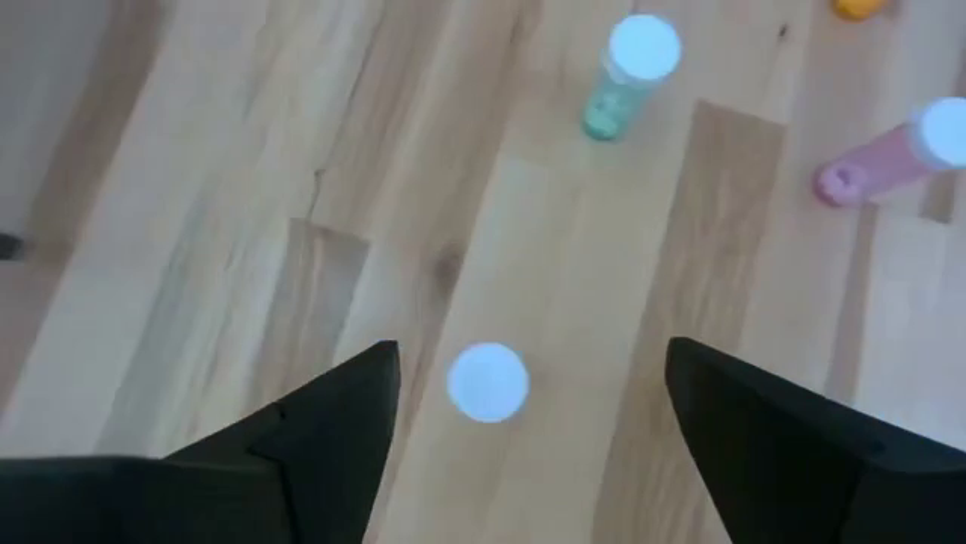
**If the gripper and the smaller bottle seen at (642, 53) were listed in the camera's left-to-right order, would the smaller bottle seen at (642, 53) come last? Answer in JSON.**
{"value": "yes"}

**Which side of the pink bottle seen at (921, 150) needs a block so the smaller bottle seen at (642, 53) can't slide sideways into it, right or left, from the camera's view? Answer in JSON.**
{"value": "left"}

